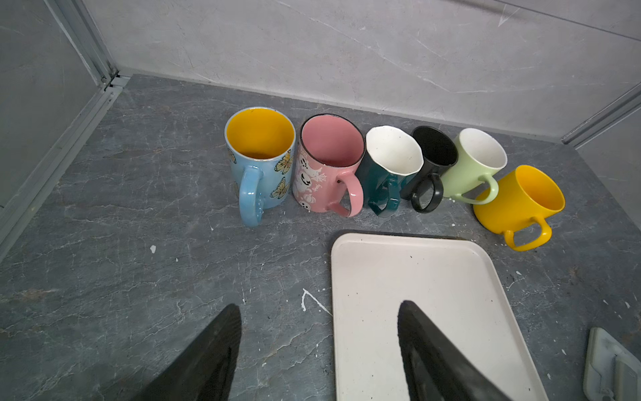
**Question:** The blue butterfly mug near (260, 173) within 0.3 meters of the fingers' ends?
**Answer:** yes

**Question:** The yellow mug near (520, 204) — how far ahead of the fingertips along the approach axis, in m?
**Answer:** 0.235 meters

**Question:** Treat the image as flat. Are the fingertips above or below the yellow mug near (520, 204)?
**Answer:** below

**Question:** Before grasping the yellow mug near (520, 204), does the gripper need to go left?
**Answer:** no

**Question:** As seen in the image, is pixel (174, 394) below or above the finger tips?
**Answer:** below

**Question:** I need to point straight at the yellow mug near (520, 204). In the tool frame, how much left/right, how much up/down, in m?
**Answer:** 0.313 meters to the right, then 0.086 meters down

